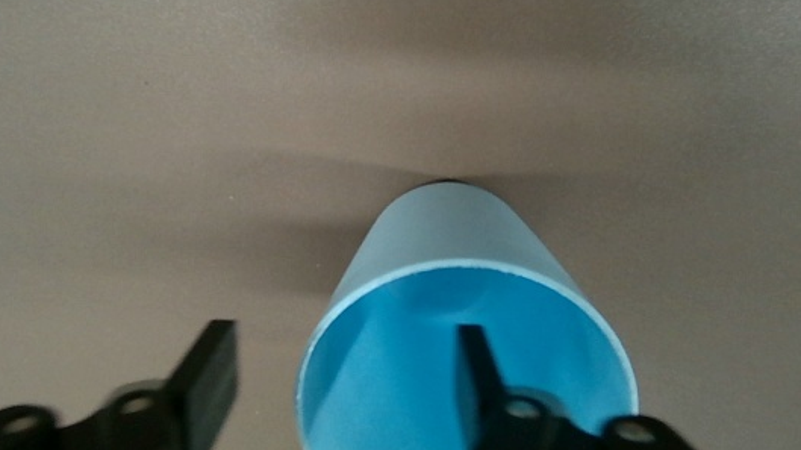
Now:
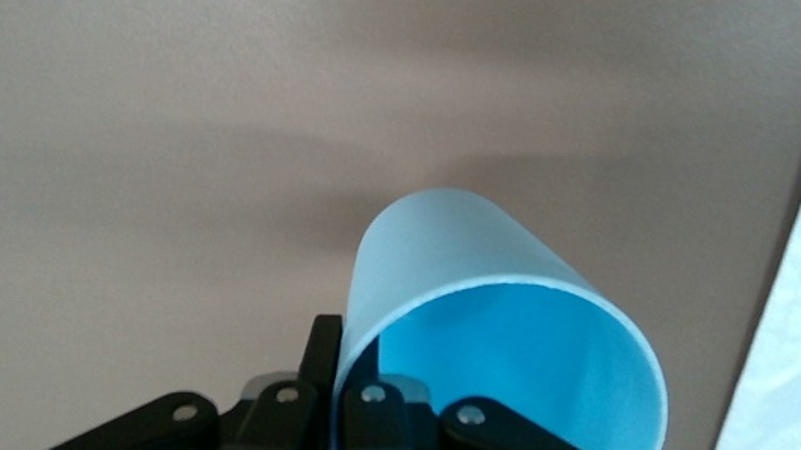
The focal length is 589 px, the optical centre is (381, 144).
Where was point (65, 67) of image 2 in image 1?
[10, 67]
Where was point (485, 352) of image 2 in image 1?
hidden
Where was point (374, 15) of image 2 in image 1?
[375, 4]
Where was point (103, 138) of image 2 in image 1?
[57, 150]
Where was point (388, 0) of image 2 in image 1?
out of view
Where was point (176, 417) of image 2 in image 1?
on the gripper
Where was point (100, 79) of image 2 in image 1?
[51, 81]
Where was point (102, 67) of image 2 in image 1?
[53, 67]
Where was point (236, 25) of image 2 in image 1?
[210, 16]
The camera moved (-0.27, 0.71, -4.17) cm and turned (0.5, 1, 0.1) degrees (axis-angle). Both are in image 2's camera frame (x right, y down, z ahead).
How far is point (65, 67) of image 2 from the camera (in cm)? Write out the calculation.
Match in image 1: (10, 67)
Lens distortion: small
Corrected for the turn = (10, 67) rotated by (-0.5, -1, -0.1) degrees = (-4, 72)
Shift in x = -4 - 65 = -69 px
Pixels from centre = -4 - 381 = -385 px
Depth = (focal length · move right - pixels from centre · move ahead) / shift = (589 · (-0.27) - (-385) · (-4.17)) / (-69) = (-159.03 - 1605.45) / (-69) = -1764.48 / (-69) = 25.6 cm
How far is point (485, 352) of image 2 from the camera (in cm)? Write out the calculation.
Match in image 1: hidden, so can't triangulate
Depth by eye ≈ 19.9 cm
